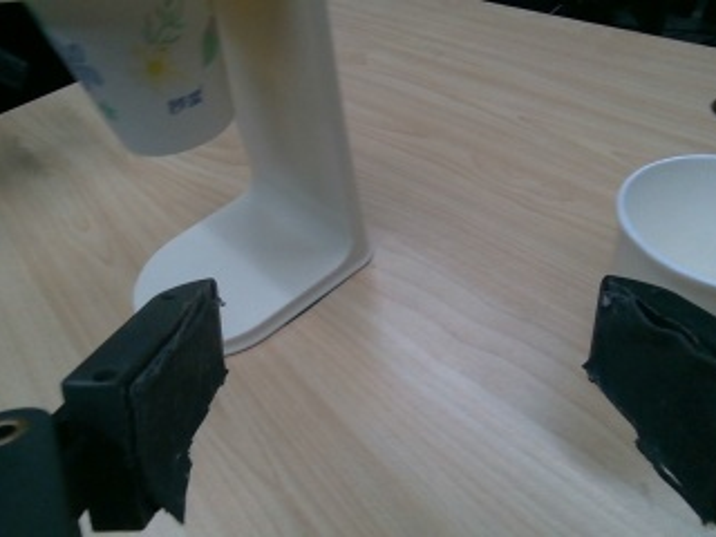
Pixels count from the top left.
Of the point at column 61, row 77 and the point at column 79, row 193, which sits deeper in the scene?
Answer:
the point at column 61, row 77
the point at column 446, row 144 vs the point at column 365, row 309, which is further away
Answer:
the point at column 446, row 144
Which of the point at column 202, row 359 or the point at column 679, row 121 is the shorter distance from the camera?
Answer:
the point at column 202, row 359
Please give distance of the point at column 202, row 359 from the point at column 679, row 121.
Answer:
around 0.377 metres
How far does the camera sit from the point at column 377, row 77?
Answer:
around 0.443 metres
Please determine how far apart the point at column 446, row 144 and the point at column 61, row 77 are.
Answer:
around 0.454 metres
